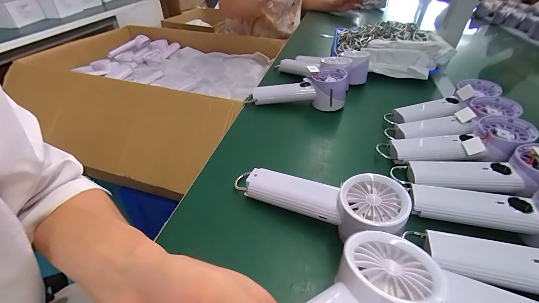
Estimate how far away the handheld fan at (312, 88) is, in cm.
49.0
